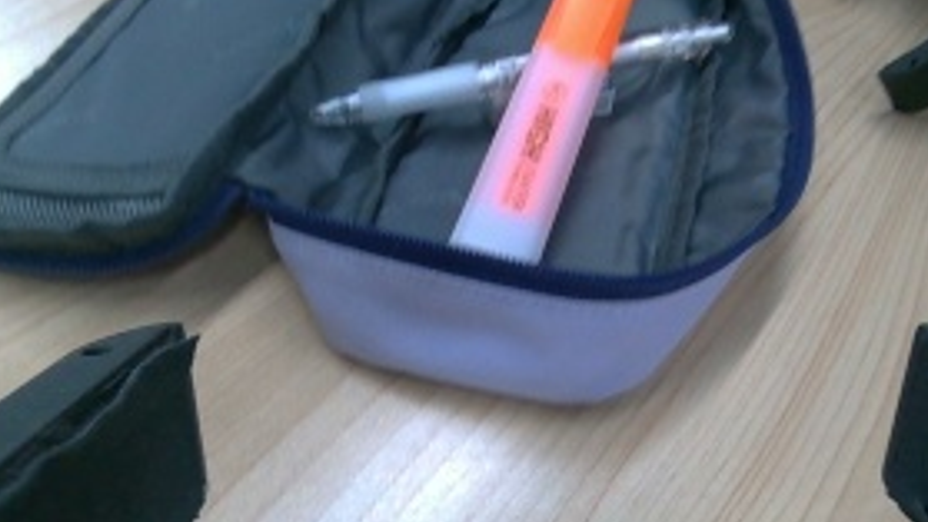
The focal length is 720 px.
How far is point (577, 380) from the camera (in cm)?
18.1
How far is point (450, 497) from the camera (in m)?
0.179
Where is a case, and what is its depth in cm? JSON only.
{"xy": [527, 320], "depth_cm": 17.0}
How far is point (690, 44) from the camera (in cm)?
24.5
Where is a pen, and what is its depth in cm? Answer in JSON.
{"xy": [510, 78], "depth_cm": 23.1}
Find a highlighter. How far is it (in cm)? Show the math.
Position in the image: (543, 114)
Opposite edges: (512, 94), (586, 124)
Size in the image = √((586 − 512)² + (124 − 94)²) = 80 px
Actual size ≈ 2.4 cm
Depth = focal length × actual size / size in the image = 720 × 2.4 / 80 = 21.6 cm
